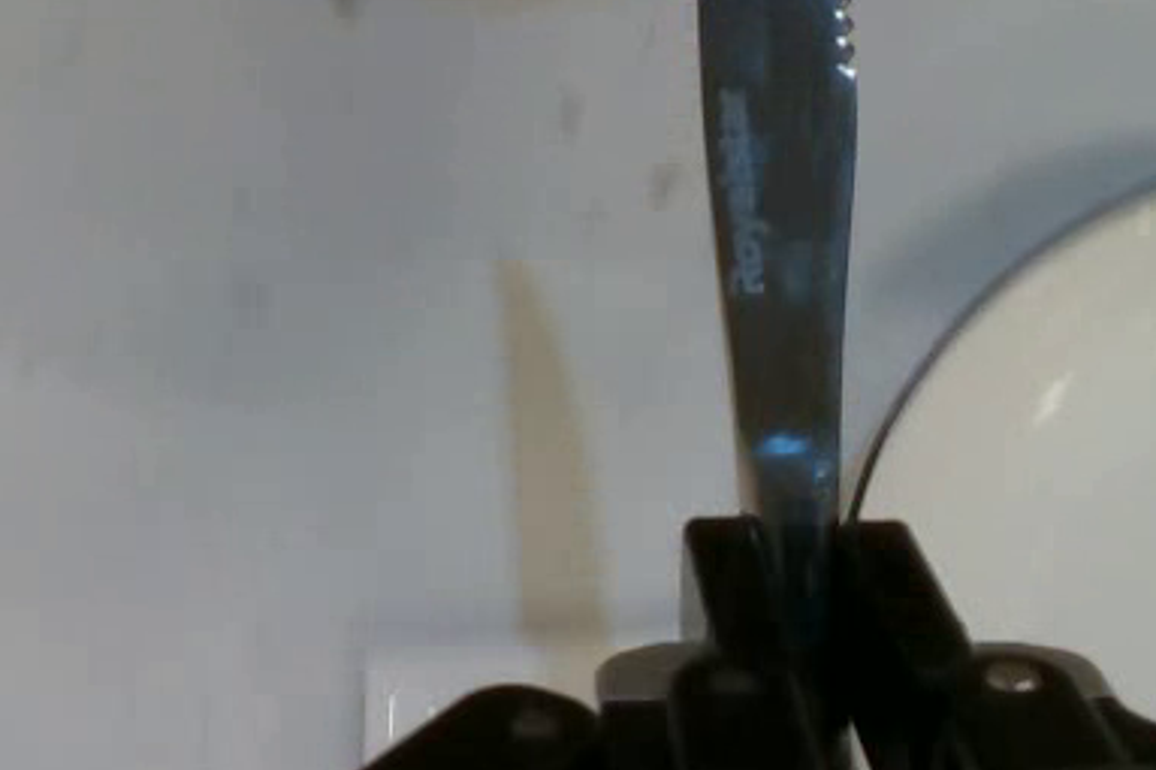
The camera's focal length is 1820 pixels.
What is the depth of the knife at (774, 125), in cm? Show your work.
True span ≈ 1.4 cm
Edge pixels: (704, 132), (854, 119)
Span in the image = sqrt((854 - 704)^2 + (132 - 119)^2) = 151 px
Depth = focal length * true span / span in the image = 1820 * 1.4 / 151 = 16.9 cm
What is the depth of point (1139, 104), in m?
0.382
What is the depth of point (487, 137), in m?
0.409
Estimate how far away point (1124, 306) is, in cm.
34.6
